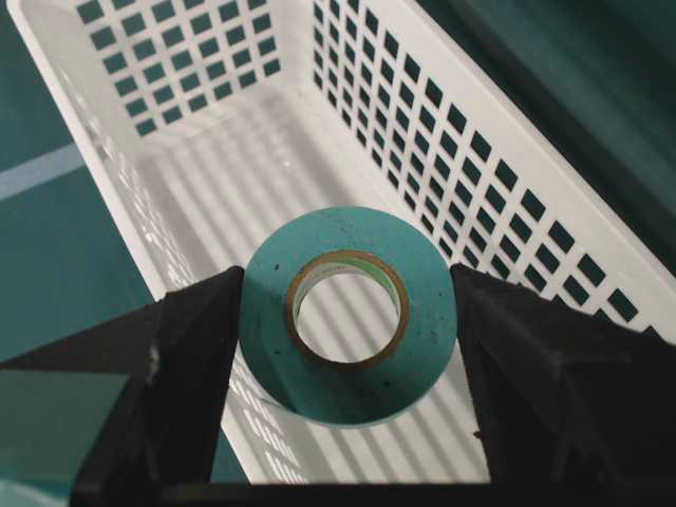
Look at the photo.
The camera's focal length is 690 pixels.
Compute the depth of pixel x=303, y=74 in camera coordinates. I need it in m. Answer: Roughly 0.39 metres.
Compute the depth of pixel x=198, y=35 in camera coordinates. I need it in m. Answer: Roughly 0.34 metres.
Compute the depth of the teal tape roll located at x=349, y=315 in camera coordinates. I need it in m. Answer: Roughly 0.34 metres.
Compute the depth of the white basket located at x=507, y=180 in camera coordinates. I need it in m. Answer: Roughly 0.27 metres.
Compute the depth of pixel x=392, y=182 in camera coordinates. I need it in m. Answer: Roughly 0.36 metres.
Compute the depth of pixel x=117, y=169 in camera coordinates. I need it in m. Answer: Roughly 0.28 metres.
